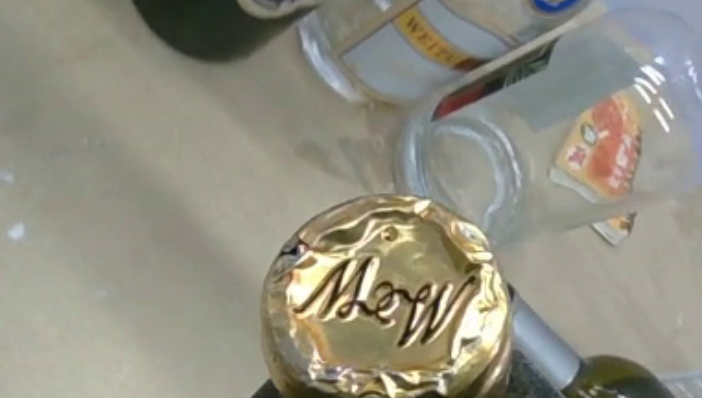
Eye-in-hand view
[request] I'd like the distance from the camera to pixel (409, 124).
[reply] It's roughly 451mm from the lens.
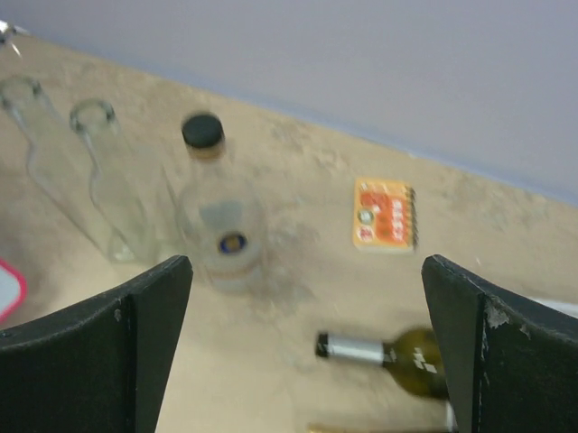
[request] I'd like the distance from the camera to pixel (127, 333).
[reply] It's roughly 100mm from the lens.
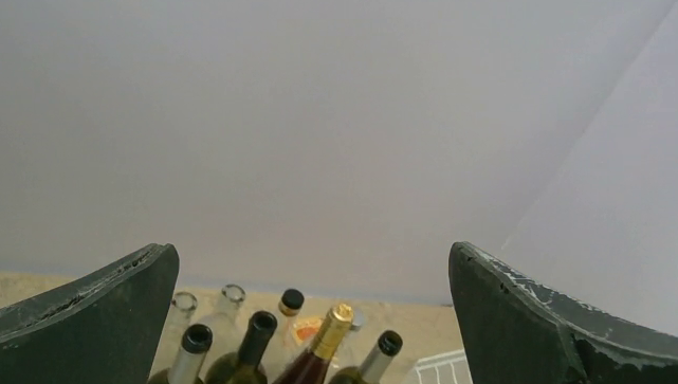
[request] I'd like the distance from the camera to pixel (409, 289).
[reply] It's roughly 1093mm from the lens.
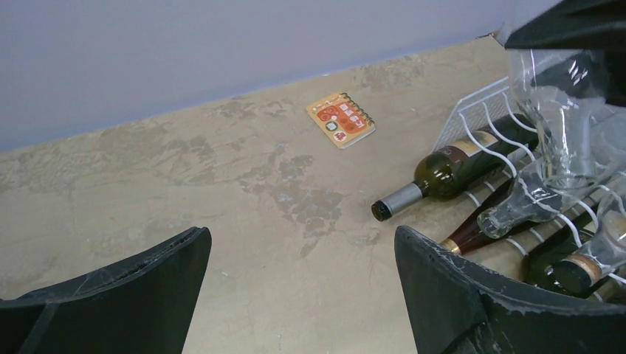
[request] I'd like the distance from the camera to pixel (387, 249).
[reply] It's roughly 455mm from the lens.
